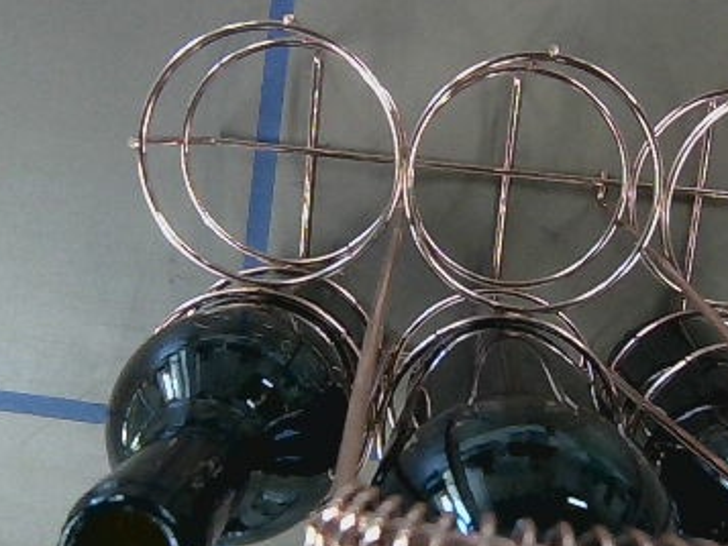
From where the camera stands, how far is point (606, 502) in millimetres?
179

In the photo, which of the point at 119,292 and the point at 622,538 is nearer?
the point at 622,538

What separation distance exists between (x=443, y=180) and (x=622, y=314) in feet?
0.34

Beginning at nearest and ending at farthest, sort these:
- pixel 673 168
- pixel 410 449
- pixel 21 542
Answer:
pixel 410 449 → pixel 673 168 → pixel 21 542

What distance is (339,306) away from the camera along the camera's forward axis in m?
0.37

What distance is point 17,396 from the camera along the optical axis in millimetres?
458

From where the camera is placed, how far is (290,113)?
425 millimetres

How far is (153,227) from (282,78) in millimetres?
89

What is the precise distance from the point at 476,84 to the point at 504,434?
255 mm

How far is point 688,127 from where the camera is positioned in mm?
409

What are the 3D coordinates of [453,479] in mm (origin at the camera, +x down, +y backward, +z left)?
(41, -183, -18)

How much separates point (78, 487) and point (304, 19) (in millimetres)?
243

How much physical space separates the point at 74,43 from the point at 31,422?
175mm

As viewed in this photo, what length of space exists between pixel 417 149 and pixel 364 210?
0.04m

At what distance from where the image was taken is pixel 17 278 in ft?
1.47

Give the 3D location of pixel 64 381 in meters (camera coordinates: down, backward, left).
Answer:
(0.051, -0.455, 0.138)

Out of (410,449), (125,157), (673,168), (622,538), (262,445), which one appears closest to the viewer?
(622,538)

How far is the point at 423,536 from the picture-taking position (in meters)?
0.13

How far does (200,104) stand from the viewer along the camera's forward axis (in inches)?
16.89

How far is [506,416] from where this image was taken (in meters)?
0.19

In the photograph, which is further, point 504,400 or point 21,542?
point 21,542

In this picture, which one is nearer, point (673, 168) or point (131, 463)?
point (131, 463)

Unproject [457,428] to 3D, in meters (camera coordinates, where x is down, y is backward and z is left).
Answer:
(0.032, -0.194, -0.019)
